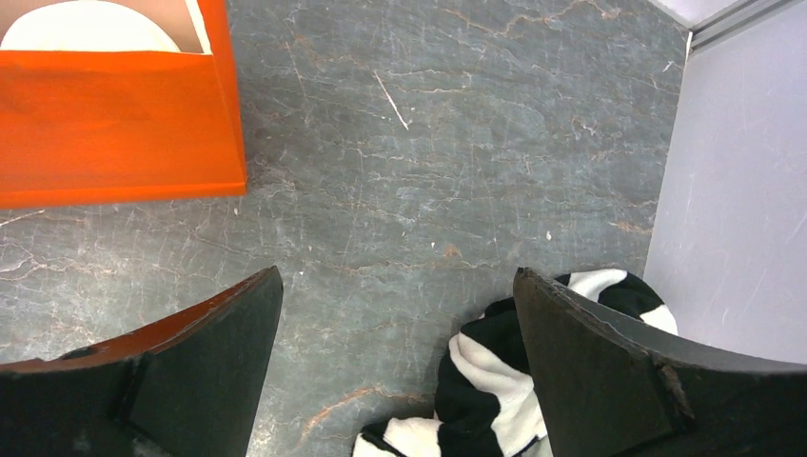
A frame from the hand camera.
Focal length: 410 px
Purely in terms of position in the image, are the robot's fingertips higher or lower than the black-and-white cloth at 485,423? higher
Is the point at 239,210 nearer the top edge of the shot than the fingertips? yes
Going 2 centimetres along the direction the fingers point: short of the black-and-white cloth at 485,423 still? no
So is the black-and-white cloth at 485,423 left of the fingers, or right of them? right
